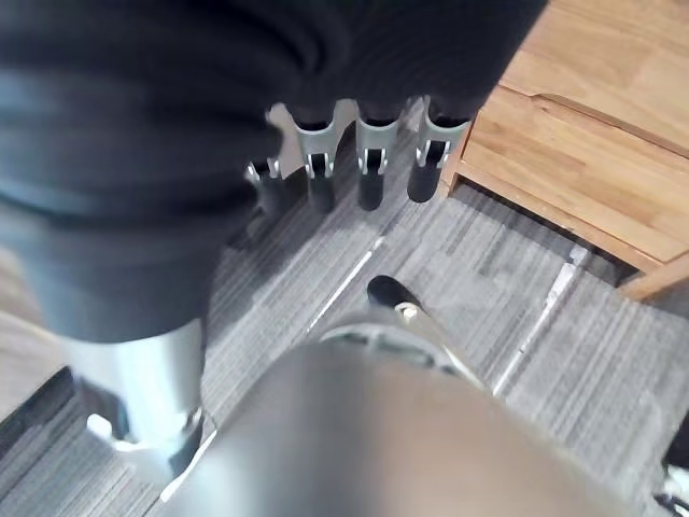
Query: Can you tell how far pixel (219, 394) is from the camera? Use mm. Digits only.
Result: 714
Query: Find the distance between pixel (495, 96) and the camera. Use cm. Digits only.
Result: 55.5
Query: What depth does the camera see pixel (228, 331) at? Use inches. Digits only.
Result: 30.1
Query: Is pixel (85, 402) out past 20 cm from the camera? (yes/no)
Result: no
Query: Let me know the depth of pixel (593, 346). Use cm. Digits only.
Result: 66.8
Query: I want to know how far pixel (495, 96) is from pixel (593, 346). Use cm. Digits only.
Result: 50.9
